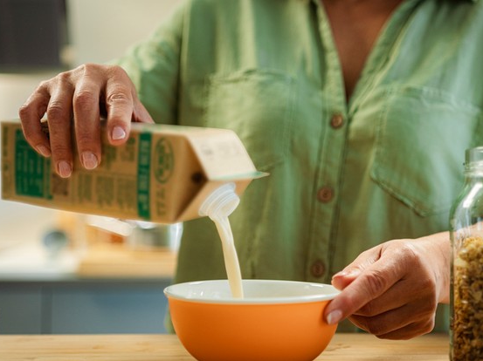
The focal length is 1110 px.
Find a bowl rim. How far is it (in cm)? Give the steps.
Location: (272, 300)
Edges: (163, 291), (338, 293)
Apparent size = sqrt((338 - 163)**2 + (293 - 291)**2) = 175 px
Real size ~ 14.7 cm
Distance from the camera = focal length * real size / apparent size = 1110 * 14.7 / 175 = 93.2 cm
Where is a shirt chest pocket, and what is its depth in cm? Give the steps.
Location: (424, 146)
Edges: (414, 210), (435, 90)
Apparent size = sqrt((435 - 414)**2 + (210 - 90)**2) = 122 px
Real size ~ 14.0 cm
Distance from the camera = focal length * real size / apparent size = 1110 * 14.0 / 122 = 127.4 cm
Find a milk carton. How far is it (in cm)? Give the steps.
Location: (132, 173)
Edges: (1, 178), (263, 173)
Apparent size = sqrt((263 - 1)**2 + (178 - 173)**2) = 262 px
Real size ~ 21.3 cm
Distance from the camera = focal length * real size / apparent size = 1110 * 21.3 / 262 = 90.2 cm
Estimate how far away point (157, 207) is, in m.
0.885
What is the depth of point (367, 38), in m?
1.331
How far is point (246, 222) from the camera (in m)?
1.304
